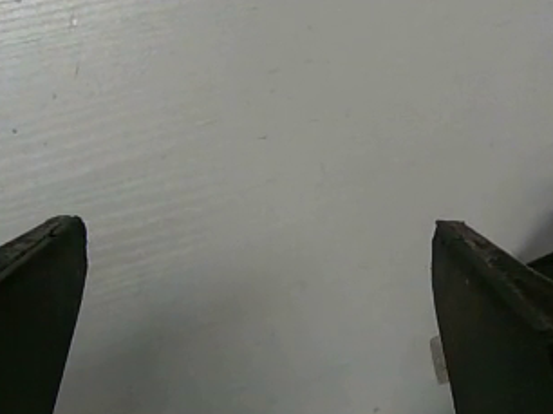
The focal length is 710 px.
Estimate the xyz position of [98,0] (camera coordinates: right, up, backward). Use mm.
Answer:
(-63, 73, -249)

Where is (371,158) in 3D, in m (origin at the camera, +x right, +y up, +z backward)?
(0.041, 0.021, -0.302)

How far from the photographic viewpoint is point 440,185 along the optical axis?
0.319m

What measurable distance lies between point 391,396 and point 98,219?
0.500 feet

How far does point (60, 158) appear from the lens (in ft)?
0.818

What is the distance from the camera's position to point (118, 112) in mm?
256

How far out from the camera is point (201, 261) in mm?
275

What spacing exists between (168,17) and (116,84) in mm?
32

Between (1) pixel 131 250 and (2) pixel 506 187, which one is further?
(2) pixel 506 187

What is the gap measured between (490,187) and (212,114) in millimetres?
141

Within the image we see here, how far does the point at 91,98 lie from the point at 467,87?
168 mm

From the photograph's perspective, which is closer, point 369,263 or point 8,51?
point 8,51

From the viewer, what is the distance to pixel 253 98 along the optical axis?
0.277 metres

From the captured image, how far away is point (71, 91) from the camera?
0.248 meters

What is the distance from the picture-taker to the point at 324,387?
30.5cm

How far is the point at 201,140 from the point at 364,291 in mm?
98

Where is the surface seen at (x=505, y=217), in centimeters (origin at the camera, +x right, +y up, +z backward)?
(10.8, -0.5, -33.6)

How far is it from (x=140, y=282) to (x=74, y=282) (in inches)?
4.84

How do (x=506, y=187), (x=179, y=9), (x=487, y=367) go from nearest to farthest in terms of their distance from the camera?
1. (x=487, y=367)
2. (x=179, y=9)
3. (x=506, y=187)

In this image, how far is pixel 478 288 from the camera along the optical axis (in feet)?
0.376

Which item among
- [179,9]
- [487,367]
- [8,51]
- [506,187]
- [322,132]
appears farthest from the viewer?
[506,187]

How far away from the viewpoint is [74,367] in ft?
0.853

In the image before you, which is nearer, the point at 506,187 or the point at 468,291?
the point at 468,291
